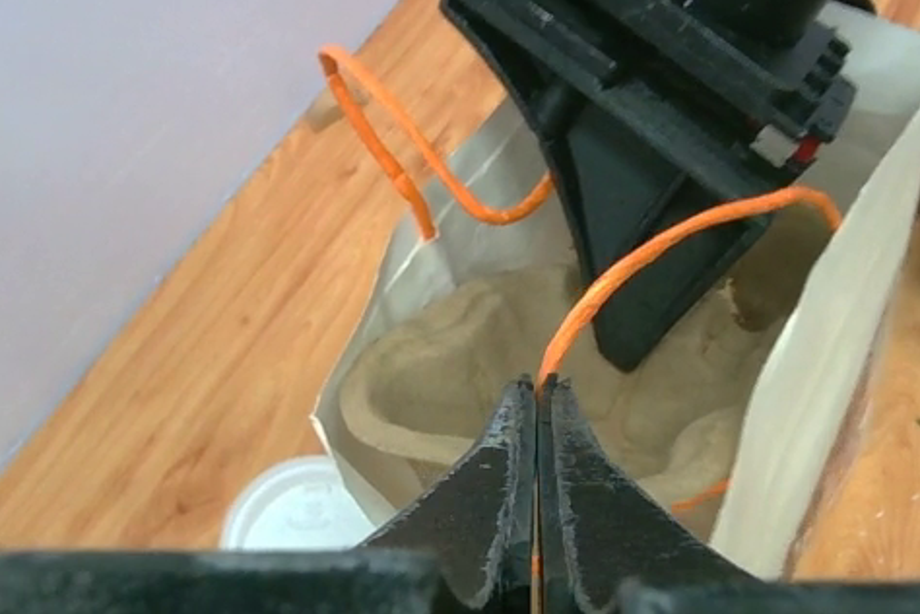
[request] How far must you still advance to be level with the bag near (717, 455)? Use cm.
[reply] Approximately 2.3 centimetres.
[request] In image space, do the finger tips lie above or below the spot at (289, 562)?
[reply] In the picture, the finger tips are above the spot at (289, 562).
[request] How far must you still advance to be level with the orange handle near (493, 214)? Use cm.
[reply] Approximately 10.0 centimetres.
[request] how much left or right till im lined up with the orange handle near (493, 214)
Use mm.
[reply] For the orange handle near (493, 214): 15 millimetres to the left.
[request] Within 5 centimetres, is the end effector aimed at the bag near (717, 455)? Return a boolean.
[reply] false
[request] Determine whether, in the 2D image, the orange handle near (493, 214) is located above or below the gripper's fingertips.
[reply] The orange handle near (493, 214) appears above the gripper's fingertips in the 2D image.
